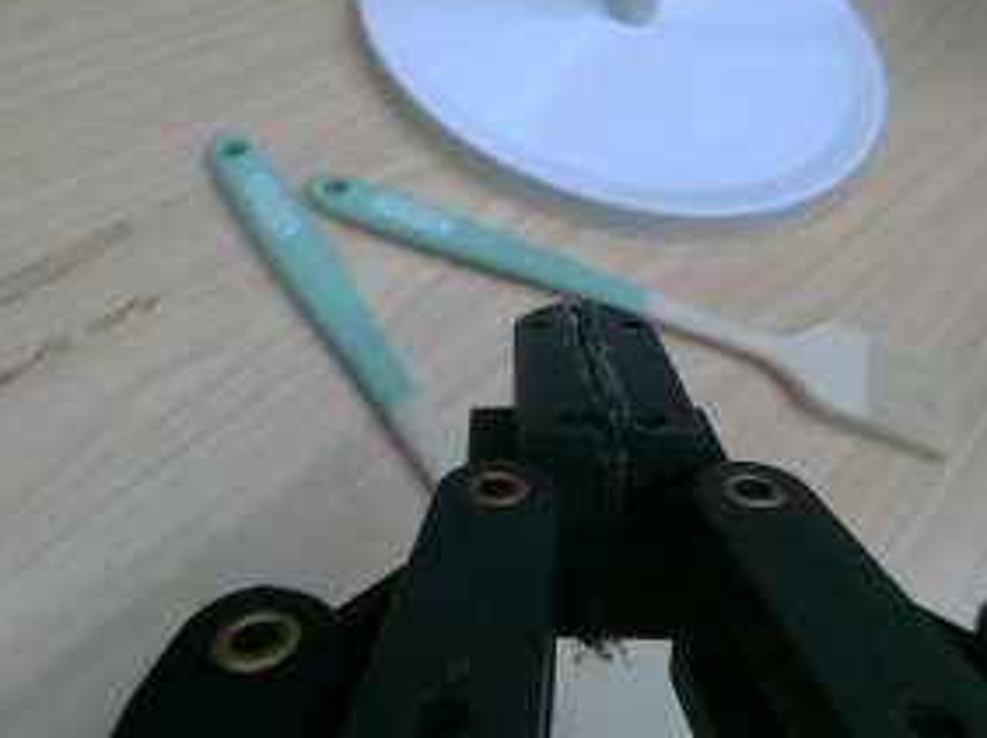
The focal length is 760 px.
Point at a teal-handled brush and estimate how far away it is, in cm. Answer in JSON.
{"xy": [281, 225], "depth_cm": 21.7}
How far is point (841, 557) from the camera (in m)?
0.062
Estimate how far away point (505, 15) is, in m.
0.283
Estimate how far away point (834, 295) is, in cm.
24.9
